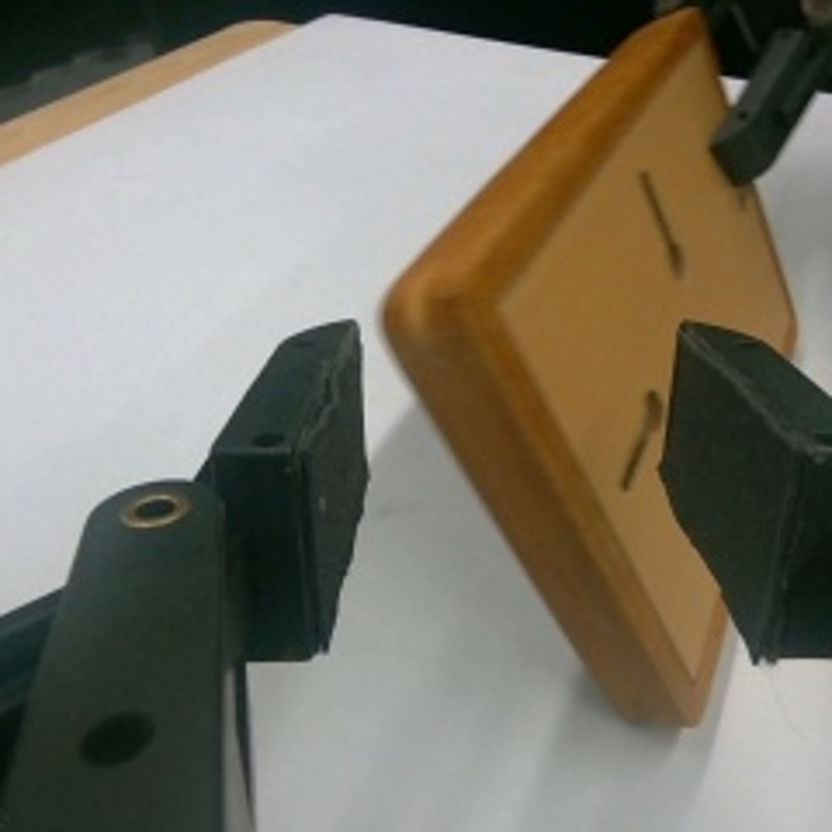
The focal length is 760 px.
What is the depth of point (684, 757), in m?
0.177
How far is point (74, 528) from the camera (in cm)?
22.3
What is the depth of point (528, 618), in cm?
20.3
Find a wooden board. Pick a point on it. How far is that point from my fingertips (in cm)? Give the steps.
Where the fingertips would meet: pixel (504, 383), depth ~ 10.8 cm
Wooden board: pixel (604, 400), depth ~ 15.3 cm
Ahead = object depth - fingertip depth = 15.3 - 10.8 = 4.5 cm
Right of the fingertips ~ 2.2 cm
Down from the fingertips ~ 0.1 cm
Total distance = sqrt(ahead**2 + right**2 + down**2) = sqrt(4.5**2 + 2.2**2 + 0.1**2) = 5.0 cm
